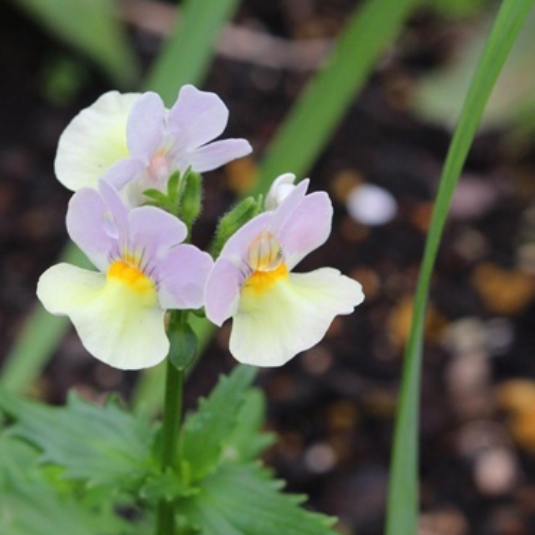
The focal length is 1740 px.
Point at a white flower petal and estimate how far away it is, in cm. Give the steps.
Position in the image: (108, 313)
Endpoints: (43, 273), (166, 352)
Size in pixels = sqrt((166 - 43)**2 + (352 - 273)**2) = 146 px
Real size ~ 1.7 cm
Depth = focal length * real size / size in pixels = 1740 * 1.7 / 146 = 20.3 cm
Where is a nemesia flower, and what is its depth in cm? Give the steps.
Position in the image: (273, 283)
Endpoints: (258, 365), (306, 179)
Size in pixels = sqrt((306 - 258)**2 + (365 - 179)**2) = 192 px
Real size ~ 2.2 cm
Depth = focal length * real size / size in pixels = 1740 * 2.2 / 192 = 19.9 cm
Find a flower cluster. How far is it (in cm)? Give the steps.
Position in the image: (156, 247)
Endpoints: (58, 149), (320, 336)
Size in pixels = sqrt((320 - 58)**2 + (336 - 149)**2) = 322 px
Real size ~ 3.8 cm
Depth = focal length * real size / size in pixels = 1740 * 3.8 / 322 = 20.5 cm
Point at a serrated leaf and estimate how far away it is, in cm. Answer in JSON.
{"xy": [10, 516], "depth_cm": 26.1}
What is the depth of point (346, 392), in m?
0.362
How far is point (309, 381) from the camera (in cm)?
36.3
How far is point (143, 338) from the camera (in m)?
0.201
